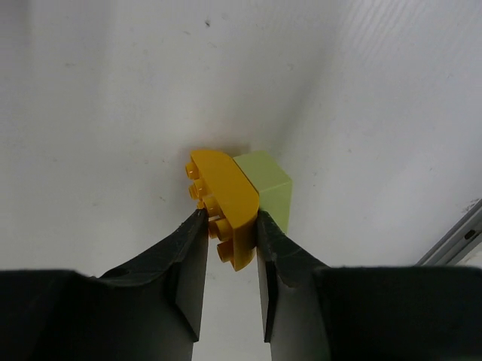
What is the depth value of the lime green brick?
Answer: 5.6 inches
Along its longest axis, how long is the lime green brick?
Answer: 1.6 inches
